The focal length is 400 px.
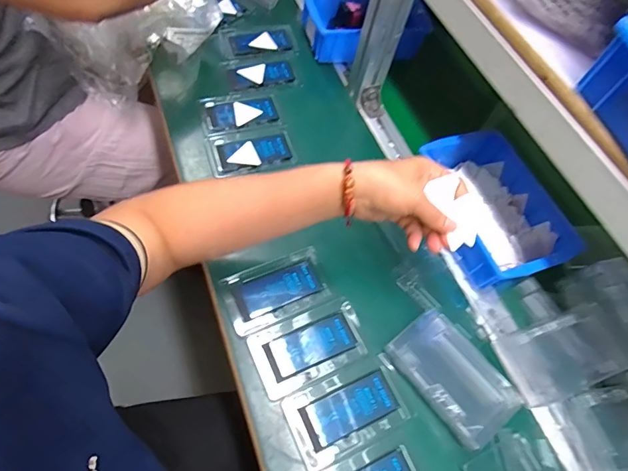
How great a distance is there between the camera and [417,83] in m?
0.924

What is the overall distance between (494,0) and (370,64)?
19.7 centimetres

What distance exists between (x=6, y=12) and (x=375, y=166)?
59.3 cm

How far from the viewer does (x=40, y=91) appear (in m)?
0.645

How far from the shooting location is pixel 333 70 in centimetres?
68.8

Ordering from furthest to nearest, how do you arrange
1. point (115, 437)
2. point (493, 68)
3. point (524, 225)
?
point (524, 225) → point (493, 68) → point (115, 437)

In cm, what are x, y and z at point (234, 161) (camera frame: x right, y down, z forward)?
(-11.2, -10.3, 55.1)

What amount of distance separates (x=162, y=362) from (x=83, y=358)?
1163mm

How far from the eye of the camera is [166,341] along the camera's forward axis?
1280 mm

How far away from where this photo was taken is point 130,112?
2.355 feet

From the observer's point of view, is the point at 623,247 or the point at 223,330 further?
the point at 223,330

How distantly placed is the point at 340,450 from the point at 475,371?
17.0cm

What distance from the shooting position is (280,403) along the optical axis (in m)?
0.415

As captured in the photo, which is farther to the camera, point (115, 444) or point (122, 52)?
point (122, 52)

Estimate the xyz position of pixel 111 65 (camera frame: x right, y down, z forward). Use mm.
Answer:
(-358, -299, 682)

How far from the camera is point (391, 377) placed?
444mm

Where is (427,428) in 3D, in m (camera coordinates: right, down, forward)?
(0.118, 0.203, 0.427)

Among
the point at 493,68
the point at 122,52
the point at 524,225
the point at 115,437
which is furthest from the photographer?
the point at 122,52

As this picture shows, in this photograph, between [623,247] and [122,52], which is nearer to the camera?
[623,247]

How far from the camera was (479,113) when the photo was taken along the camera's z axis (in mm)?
903

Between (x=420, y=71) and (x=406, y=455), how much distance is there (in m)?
0.785

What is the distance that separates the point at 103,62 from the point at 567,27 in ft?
2.271

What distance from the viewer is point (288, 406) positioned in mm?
415
